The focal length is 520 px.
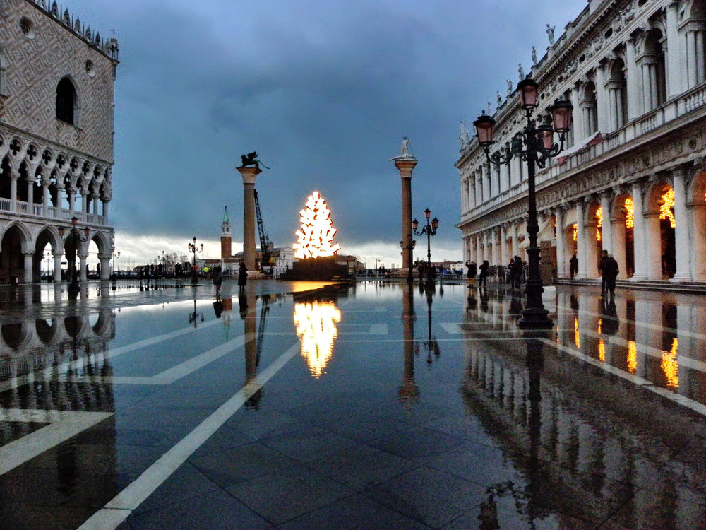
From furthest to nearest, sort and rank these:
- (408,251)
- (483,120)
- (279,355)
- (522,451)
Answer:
(408,251) > (483,120) > (279,355) > (522,451)

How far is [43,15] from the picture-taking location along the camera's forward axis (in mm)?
47906

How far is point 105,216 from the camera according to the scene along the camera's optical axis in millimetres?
59562

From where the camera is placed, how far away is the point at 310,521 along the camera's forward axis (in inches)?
105

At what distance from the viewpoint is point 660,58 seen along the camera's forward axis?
25.6 metres

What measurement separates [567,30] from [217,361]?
1413 inches

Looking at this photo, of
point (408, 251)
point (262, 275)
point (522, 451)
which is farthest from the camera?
point (262, 275)

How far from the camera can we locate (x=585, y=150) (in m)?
31.3

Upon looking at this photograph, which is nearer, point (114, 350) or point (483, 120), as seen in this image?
point (114, 350)

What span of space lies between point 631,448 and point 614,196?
27596 mm

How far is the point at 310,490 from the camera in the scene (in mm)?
3033

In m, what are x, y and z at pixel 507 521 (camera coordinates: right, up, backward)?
(0.79, -1.32, -2.65)

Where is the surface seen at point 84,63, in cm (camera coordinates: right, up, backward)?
(-2851, 2132, -5472)

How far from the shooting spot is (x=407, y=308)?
655 inches

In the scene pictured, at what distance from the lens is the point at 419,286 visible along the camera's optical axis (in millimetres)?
36938

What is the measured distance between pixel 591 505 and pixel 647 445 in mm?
1247

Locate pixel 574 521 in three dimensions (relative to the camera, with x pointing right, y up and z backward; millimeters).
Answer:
(1132, -1309, -2637)

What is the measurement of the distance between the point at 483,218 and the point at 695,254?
119 feet

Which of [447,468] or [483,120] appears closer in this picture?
[447,468]

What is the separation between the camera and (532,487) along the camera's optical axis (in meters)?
3.03

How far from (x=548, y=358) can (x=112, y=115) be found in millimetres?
63591

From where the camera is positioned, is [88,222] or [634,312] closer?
[634,312]

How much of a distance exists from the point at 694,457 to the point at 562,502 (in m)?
1.31
